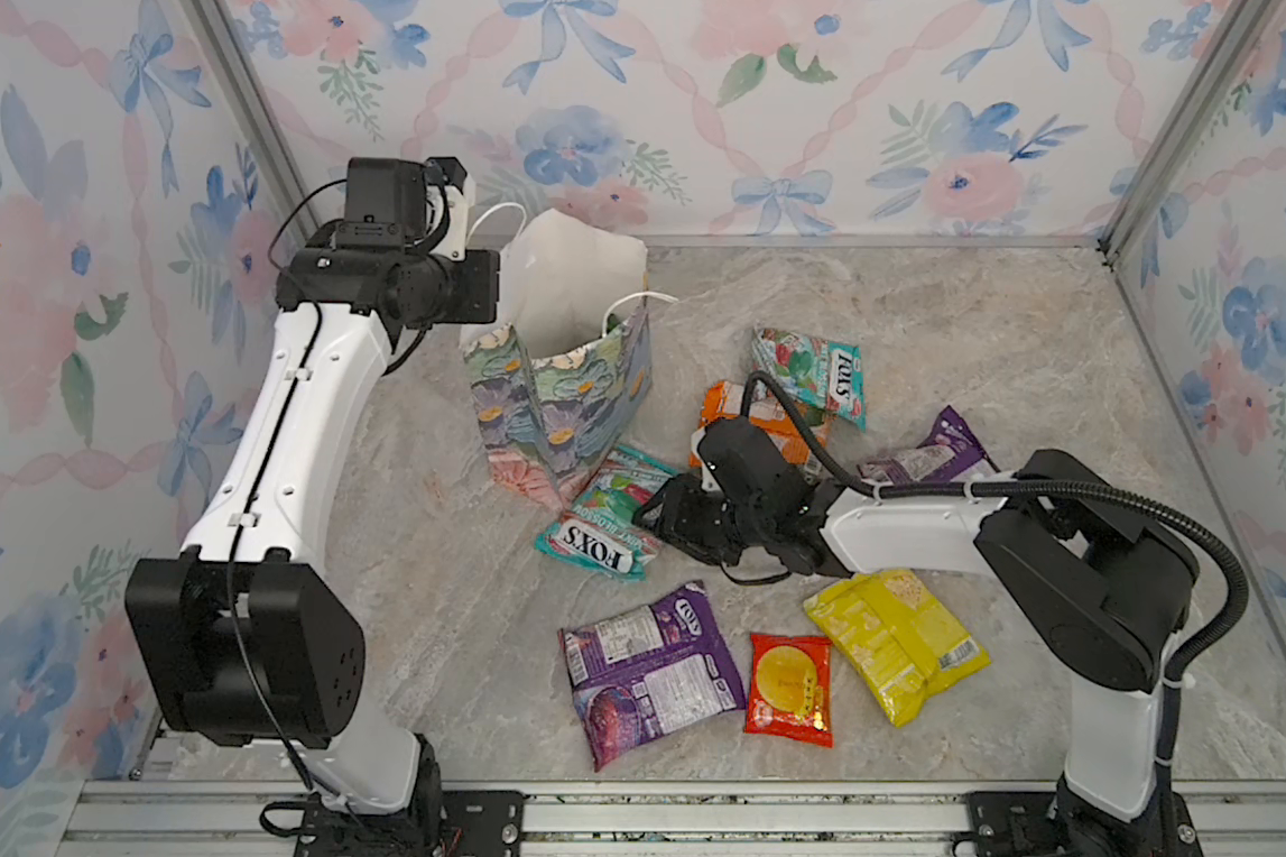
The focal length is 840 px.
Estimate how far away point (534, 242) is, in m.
0.893
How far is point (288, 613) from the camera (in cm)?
42.4
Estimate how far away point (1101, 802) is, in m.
0.637
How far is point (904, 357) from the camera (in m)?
1.108
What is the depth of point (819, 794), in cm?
78.7
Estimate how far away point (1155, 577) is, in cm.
51.6
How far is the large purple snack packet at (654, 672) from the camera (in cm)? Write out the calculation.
Endpoints: (577, 698), (732, 646)
Real span ≈ 16.4 cm
Span in the image = √((732 - 577)² + (698 - 646)²) = 163 px
Depth = focal length · real span / span in the image = 840 · 16.4 / 163 = 84.5 cm
